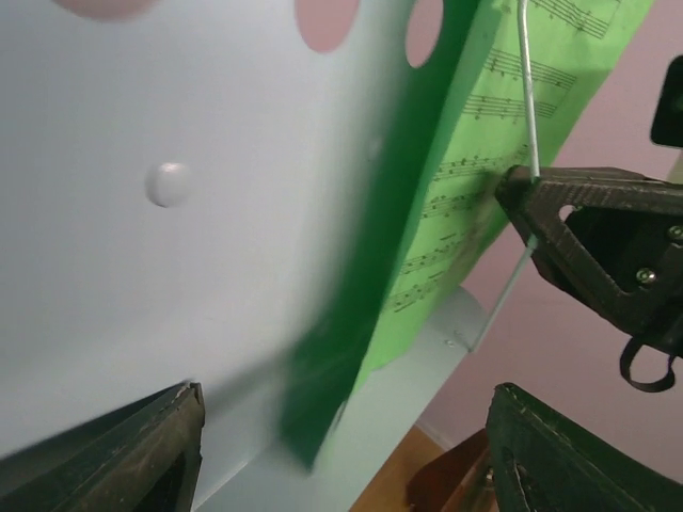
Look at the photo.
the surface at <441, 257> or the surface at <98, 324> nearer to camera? the surface at <98, 324>
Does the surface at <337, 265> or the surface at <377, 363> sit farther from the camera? the surface at <377, 363>
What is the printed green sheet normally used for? It is normally used by a musician to read the notes of a piece of music.
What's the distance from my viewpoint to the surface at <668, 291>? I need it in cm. around 17.7 centimeters
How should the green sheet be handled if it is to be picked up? Grip it gently by an edge, without creasing it.
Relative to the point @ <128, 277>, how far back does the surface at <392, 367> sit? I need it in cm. around 14.0 centimeters
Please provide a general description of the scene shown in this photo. A smooth, pale grey surface with round holes along its upper part fills much of the view, and a green sheet printed with musical notation rests against it. A thin, light-coloured rod crosses in front of the sheet, near a black device with visible screws. A pinkish wall and a patch of brown floor appear in the background, and dark gripper fingers are visible along the lower edge.
